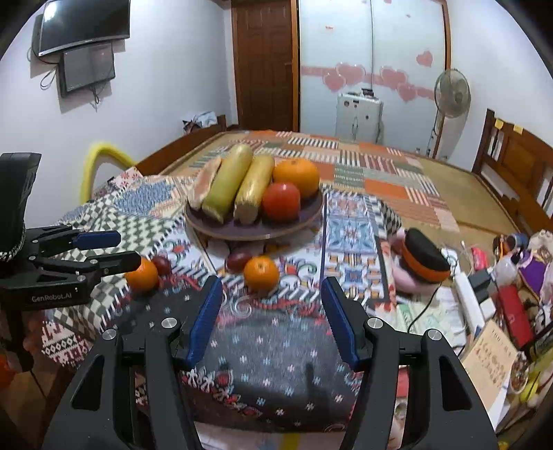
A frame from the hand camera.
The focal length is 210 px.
**Question:** With x increasing rightward in the image, would sorting the list [the dark fruit at (160, 261), the red tomato at (281, 202)] by ascending x leave it unchanged?
**Answer:** yes

**Question:** Setting something down next to the dark fruit at (160, 261) but not between the red tomato at (281, 202) and the dark fruit at (160, 261), which side of the dark fruit at (160, 261) should it go, left or right?
**Answer:** left

